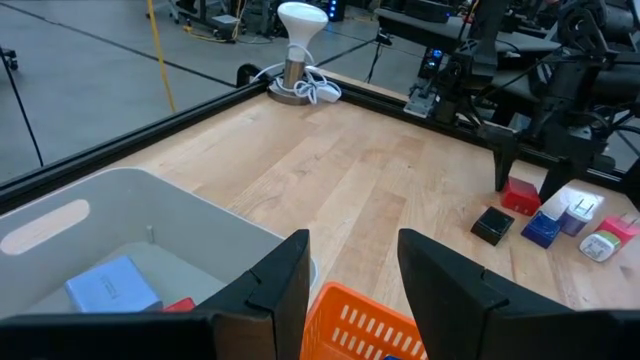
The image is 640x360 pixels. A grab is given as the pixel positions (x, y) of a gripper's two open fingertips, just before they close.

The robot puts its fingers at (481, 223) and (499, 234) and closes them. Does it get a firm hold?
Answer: No

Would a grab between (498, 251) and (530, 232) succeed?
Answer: No

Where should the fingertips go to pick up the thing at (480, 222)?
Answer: [[471, 216], [511, 240]]

